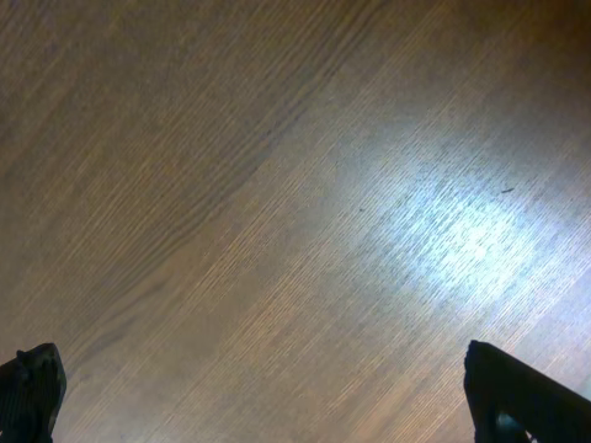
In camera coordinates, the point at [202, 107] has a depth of 270 mm.
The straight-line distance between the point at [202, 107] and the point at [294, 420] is 269 mm.
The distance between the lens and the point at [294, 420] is 346 mm.
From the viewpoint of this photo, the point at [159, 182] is 275 mm away.
